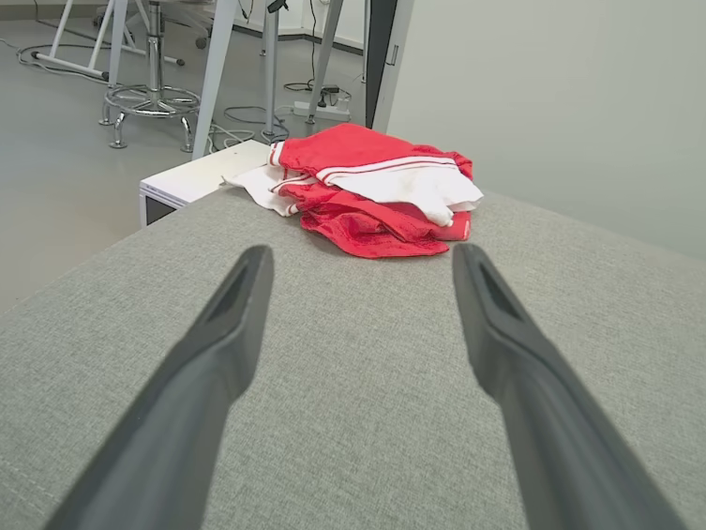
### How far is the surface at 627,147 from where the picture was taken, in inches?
26.6 in.

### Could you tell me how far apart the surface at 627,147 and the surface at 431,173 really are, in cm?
42.3 cm.

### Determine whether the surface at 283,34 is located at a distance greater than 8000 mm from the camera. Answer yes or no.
No.

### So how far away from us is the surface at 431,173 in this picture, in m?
0.433 m.

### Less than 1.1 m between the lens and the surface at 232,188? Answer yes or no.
Yes.

